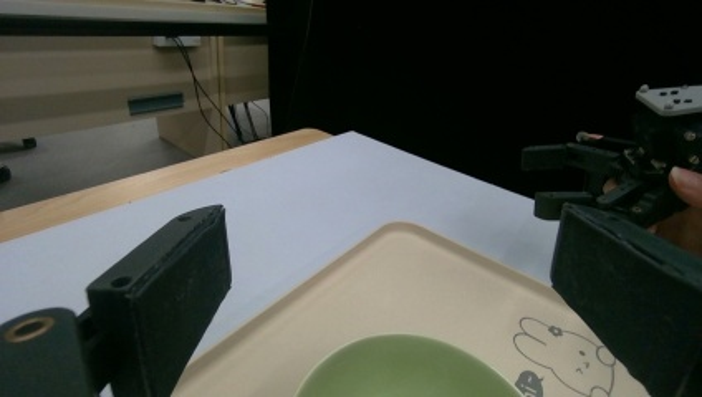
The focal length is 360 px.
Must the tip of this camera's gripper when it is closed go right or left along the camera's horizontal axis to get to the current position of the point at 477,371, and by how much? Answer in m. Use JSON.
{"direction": "right", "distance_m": 0.057}

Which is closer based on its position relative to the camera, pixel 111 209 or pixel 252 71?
pixel 111 209

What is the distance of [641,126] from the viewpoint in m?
0.294

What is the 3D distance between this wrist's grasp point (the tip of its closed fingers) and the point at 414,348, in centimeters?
11.5

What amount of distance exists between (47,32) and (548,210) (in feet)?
3.476

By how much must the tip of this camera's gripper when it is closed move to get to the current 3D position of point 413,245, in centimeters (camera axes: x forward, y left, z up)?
(26.8, -5.6, -4.2)

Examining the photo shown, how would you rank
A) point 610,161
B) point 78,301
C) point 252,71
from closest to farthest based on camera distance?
point 78,301
point 610,161
point 252,71

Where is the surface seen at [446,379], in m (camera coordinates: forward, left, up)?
(0.195, -0.052, -0.099)

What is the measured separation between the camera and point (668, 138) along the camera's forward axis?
0.914ft

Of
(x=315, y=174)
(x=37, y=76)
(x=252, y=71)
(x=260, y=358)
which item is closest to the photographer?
(x=260, y=358)

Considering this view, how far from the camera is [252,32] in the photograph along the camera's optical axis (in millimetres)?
1195

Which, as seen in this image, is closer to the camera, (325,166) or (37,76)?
(325,166)

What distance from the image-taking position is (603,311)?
3.08 inches

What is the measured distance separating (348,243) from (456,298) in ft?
0.386

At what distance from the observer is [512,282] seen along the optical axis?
13.53 inches

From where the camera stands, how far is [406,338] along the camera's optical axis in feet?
0.642

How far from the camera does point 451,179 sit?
1.775 feet

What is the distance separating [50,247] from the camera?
1.030 ft

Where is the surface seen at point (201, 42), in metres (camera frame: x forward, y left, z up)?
(1.341, 0.564, 0.589)

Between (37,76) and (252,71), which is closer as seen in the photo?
(37,76)

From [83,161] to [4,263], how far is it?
5.072ft

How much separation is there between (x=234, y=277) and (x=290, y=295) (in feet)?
0.193

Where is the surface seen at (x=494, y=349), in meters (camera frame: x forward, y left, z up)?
(0.275, -0.110, -0.116)

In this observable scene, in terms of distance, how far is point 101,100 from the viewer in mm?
1180

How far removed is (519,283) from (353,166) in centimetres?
28.3

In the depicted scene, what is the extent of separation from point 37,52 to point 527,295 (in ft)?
4.388

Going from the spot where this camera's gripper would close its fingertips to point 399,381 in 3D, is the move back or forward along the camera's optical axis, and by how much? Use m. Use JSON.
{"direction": "forward", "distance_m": 0.087}
